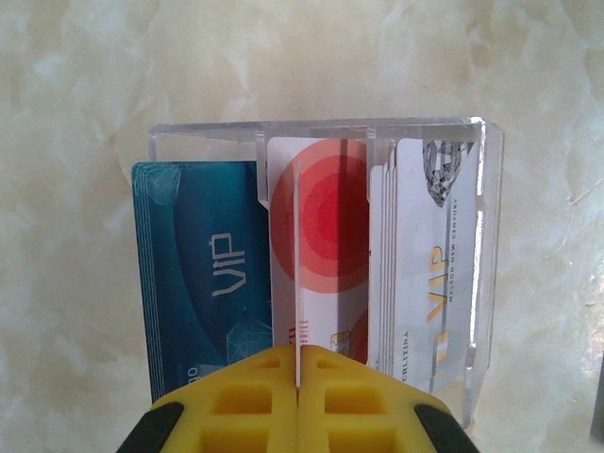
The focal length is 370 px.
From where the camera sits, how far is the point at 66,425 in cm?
22.4

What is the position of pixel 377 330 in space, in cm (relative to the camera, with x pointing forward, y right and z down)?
(11.8, 2.6, 3.2)

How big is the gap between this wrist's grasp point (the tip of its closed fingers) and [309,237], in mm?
42

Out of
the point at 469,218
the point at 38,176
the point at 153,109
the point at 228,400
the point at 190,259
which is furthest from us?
the point at 38,176

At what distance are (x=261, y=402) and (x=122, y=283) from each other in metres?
0.15

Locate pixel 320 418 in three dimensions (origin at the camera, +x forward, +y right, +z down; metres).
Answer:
(0.060, 0.004, 0.031)

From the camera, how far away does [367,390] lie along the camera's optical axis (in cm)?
7.1

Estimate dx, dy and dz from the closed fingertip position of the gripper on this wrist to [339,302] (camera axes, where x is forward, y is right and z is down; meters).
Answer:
(0.035, 0.014, -0.009)

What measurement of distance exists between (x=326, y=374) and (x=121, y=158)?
16.0 cm

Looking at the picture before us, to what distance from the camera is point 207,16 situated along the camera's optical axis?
0.545 ft

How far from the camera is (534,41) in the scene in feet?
0.46

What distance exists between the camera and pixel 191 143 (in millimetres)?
178

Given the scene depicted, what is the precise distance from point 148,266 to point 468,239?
0.11 m

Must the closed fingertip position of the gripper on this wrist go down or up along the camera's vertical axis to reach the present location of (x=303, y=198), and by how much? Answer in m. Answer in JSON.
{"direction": "up", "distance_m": 0.044}

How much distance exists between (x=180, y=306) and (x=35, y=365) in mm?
170

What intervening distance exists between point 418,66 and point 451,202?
0.06 metres

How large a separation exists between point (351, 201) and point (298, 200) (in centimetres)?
1.9

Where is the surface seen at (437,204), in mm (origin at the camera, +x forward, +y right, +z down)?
(125, 48, -9)

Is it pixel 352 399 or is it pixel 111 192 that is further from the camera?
pixel 111 192

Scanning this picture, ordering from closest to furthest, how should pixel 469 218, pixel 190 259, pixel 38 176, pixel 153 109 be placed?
1. pixel 190 259
2. pixel 469 218
3. pixel 153 109
4. pixel 38 176

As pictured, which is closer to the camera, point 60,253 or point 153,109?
point 153,109

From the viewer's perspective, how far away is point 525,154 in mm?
147

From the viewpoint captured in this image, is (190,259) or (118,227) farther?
(118,227)

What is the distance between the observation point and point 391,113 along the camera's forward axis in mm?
156

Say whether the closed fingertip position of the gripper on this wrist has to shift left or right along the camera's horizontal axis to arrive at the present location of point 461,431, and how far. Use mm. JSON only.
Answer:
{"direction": "right", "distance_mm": 25}

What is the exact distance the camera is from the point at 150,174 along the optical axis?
10.9 centimetres

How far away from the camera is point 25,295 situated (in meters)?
0.21
